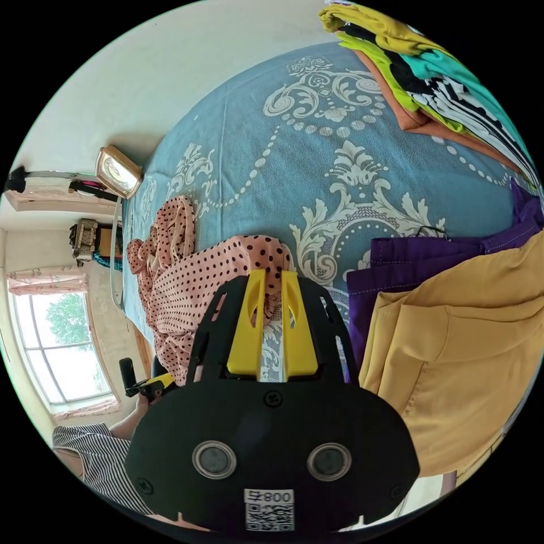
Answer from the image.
1. Check which of point (x=368, y=373) and point (x=330, y=365) is farther from the camera.
point (x=368, y=373)
2. How far are point (x=349, y=283) and point (x=330, y=365) from each other (m)? Just the number.
0.120
3. How far off is point (x=323, y=160) from whoever took this picture (m)? Just the number.
0.186
4. In three-dimensional space, how far apart are point (x=303, y=363) and point (x=232, y=182) (m)? Just the number.
0.328
5. how far away is point (x=190, y=213) from point (x=323, y=160)
Use m. Just the number.
0.321
6. Does point (x=349, y=283) appear deeper in the image than point (x=232, y=182)? True or false?
false
7. Relative to the camera, is point (x=190, y=213) nearer than point (x=303, y=363)? True or false?
false
